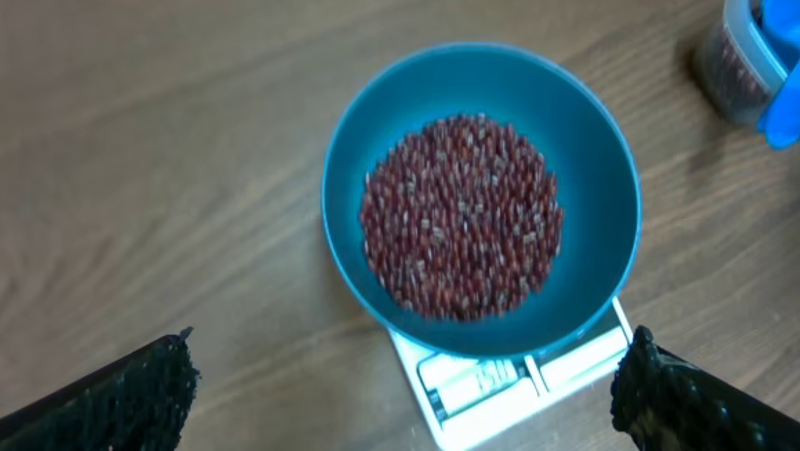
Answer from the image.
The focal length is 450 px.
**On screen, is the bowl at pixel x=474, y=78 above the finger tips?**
Yes

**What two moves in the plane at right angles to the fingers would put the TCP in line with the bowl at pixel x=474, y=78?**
Right by 4 cm, up by 2 cm

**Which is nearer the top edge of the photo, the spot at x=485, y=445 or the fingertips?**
The fingertips

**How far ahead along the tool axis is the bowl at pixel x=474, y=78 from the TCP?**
About 21 cm

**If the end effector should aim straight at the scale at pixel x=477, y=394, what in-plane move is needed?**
Right by 4 cm, down by 17 cm

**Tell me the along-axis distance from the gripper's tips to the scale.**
About 13 cm

